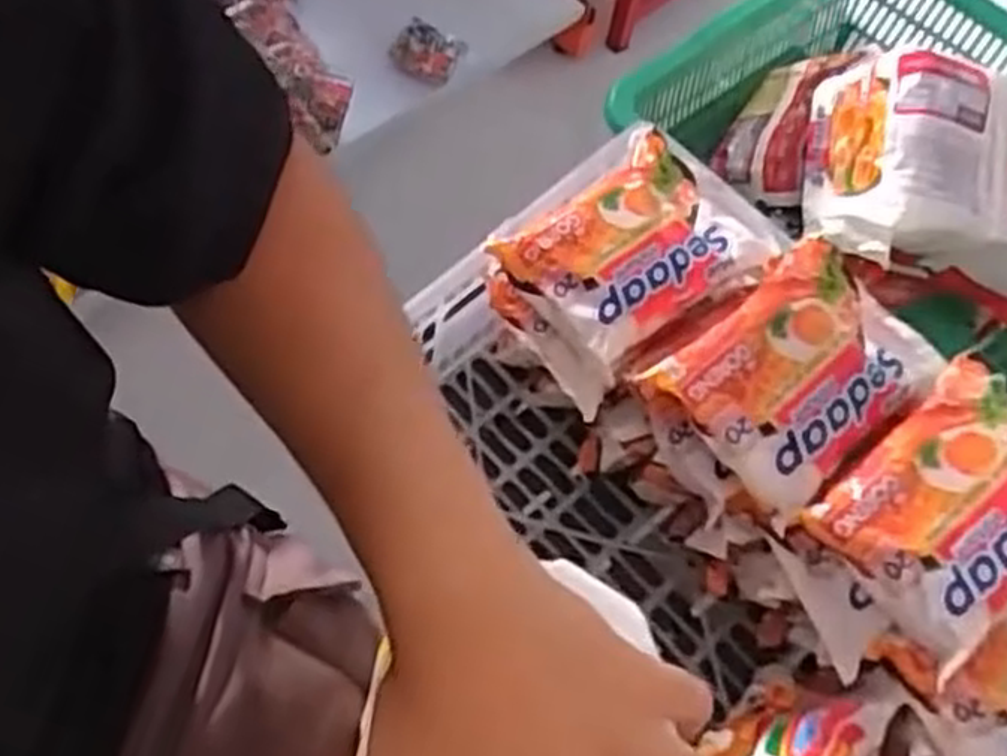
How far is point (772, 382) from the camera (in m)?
0.574
